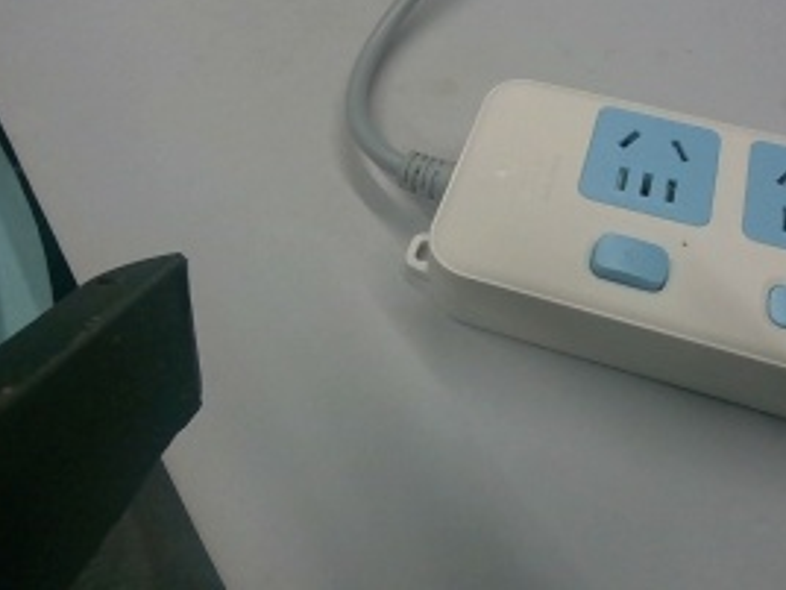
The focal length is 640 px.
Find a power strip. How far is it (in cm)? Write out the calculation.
Position in the image: (640, 224)
Edge pixels: (715, 394), (772, 136)
Size in the image = sqrt((772 - 715)^2 + (394 - 136)^2) = 264 px
True size: about 7.3 cm
Depth = focal length * true size / size in the image = 640 * 7.3 / 264 = 17.7 cm
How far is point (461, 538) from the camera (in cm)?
15.3
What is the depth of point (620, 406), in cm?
16.9
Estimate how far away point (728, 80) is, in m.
0.232
